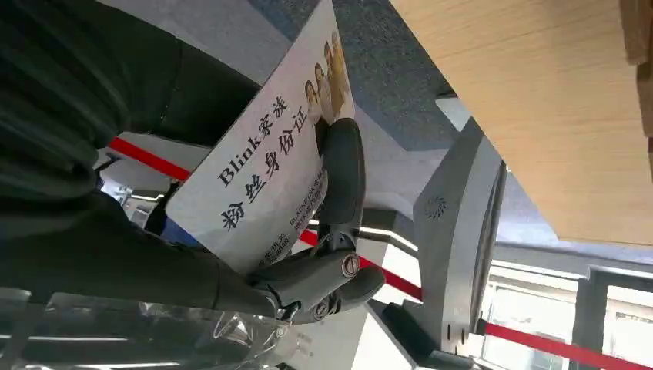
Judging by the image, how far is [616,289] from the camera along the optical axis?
272.9 cm

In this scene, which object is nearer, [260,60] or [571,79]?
[571,79]

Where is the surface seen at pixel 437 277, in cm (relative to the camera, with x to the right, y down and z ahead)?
(37.9, 31.1, 114.4)

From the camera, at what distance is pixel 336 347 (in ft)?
10.081

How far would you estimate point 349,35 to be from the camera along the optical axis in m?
1.305

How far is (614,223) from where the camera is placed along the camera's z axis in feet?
1.263

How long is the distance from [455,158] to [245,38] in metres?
1.093

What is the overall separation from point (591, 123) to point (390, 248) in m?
3.080

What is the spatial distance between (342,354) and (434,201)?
2274mm

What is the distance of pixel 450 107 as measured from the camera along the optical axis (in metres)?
1.463

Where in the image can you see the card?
[262,177]

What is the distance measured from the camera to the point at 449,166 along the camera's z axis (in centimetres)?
129.3

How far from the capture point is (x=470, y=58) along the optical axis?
0.231 m

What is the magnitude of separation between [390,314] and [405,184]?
1.585 metres

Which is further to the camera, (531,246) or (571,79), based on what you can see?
(531,246)

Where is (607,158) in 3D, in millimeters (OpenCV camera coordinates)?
(239, -25, 281)

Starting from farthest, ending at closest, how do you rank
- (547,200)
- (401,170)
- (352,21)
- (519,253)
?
(519,253), (401,170), (352,21), (547,200)

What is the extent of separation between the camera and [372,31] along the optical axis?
125.0 centimetres
